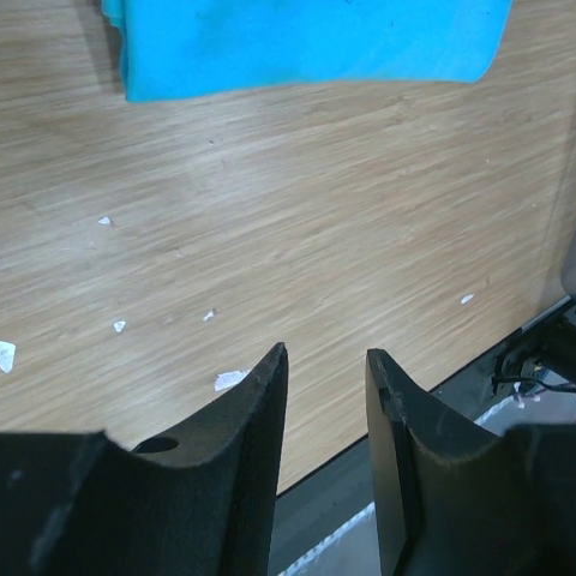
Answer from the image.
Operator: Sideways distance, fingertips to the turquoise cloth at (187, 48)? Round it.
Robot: Relative to the jaws, the side-to-side position of the turquoise cloth at (187, 48) is 5 cm left.
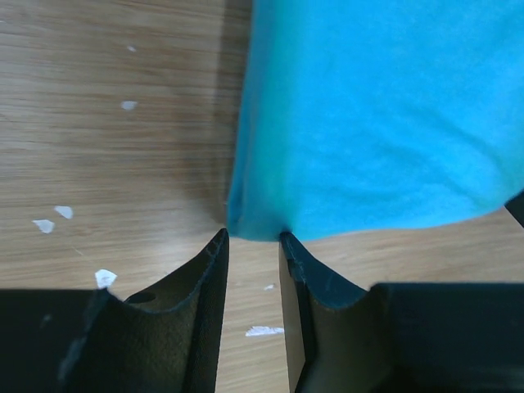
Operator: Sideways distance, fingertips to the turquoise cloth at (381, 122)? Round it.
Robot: Relative to the jaws, the side-to-side position of the turquoise cloth at (381, 122) is 5 cm right.
